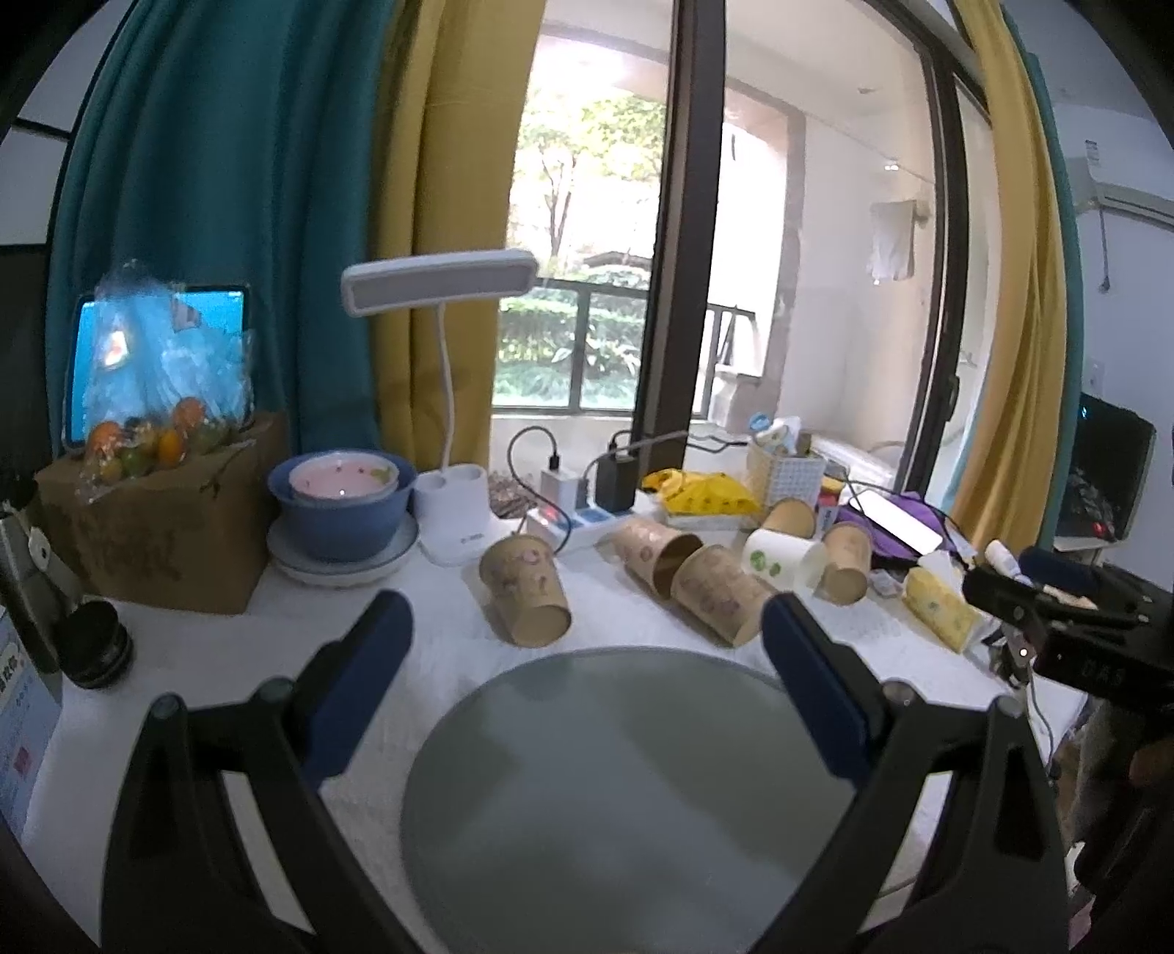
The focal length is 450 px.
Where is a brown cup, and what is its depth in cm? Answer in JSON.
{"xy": [525, 591], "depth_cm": 35.5}
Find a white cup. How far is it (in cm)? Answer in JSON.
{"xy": [784, 558], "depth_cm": 44.1}
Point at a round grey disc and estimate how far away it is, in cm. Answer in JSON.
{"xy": [632, 800], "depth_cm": 22.6}
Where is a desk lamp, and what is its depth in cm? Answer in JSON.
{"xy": [441, 294], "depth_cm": 31.8}
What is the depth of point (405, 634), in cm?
10.7
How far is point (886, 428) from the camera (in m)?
2.032
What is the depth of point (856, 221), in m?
1.636
